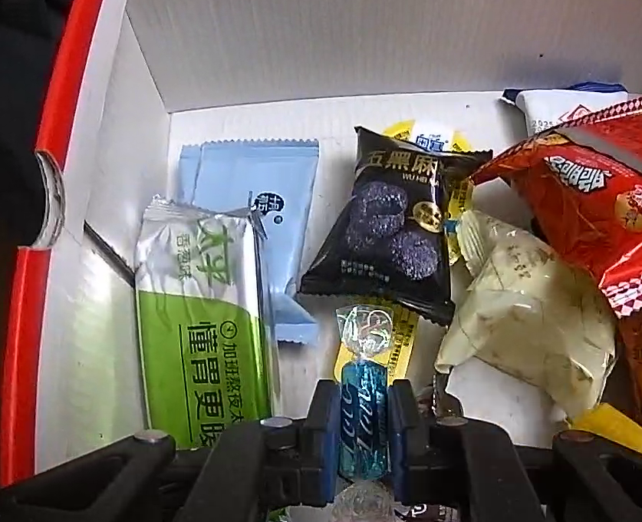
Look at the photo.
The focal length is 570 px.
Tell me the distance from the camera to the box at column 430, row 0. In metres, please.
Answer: 0.211 meters.
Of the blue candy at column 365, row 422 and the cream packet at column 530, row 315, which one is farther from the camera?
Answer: The cream packet.
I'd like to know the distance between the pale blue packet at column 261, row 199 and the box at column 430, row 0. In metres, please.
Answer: 0.105 meters.
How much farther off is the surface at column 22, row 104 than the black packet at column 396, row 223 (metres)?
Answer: 0.372 meters.
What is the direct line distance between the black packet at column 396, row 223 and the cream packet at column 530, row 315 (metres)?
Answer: 0.056 meters.
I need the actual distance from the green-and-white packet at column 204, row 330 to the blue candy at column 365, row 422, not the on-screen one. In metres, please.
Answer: 0.077 meters.
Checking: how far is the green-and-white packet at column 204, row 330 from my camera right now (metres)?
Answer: 0.189 meters.
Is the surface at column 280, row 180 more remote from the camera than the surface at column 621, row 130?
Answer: Yep.
